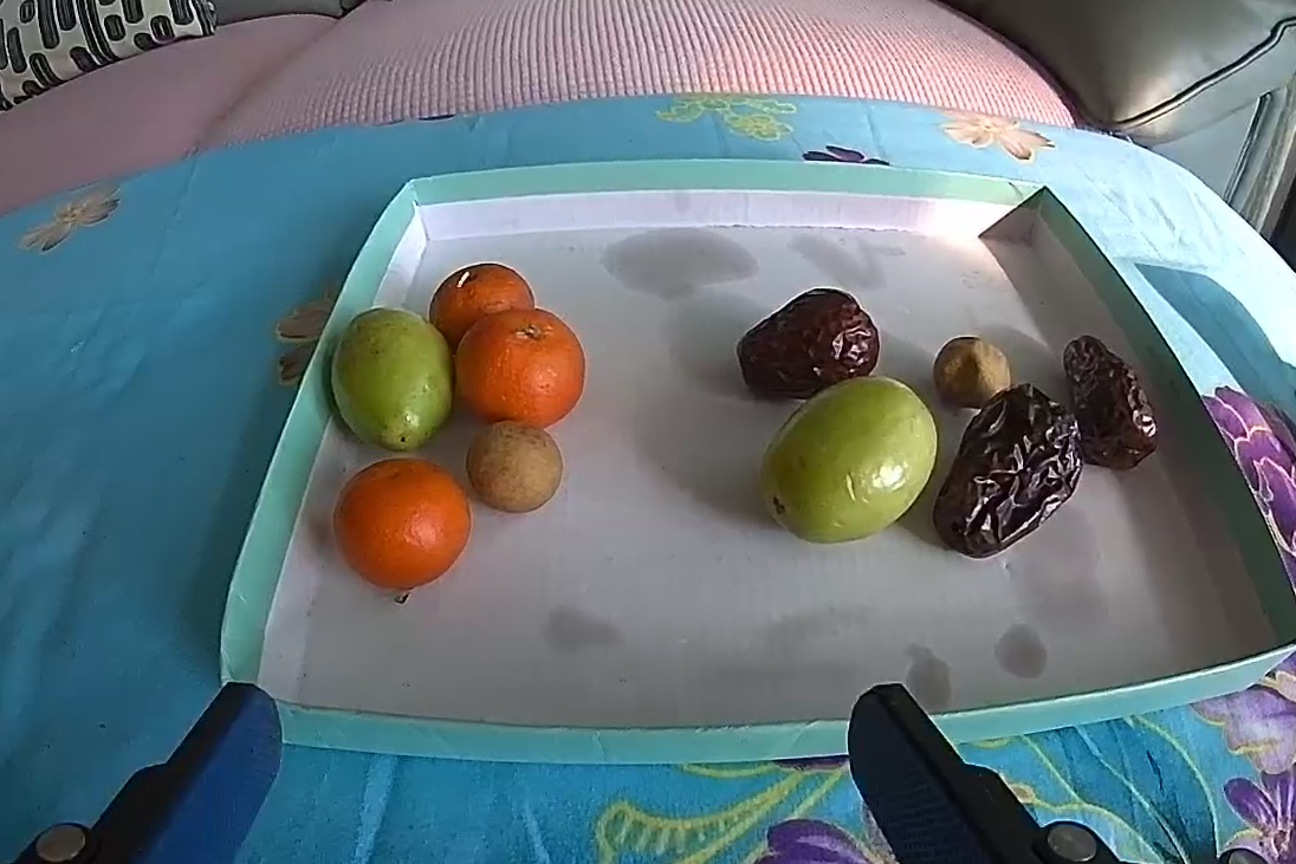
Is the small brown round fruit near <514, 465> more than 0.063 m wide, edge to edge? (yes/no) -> No
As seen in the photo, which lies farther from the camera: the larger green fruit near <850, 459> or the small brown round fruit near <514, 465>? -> small brown round fruit
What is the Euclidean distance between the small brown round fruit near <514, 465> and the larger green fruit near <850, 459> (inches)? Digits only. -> 3.4
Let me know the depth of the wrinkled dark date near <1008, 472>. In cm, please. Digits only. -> 17.0
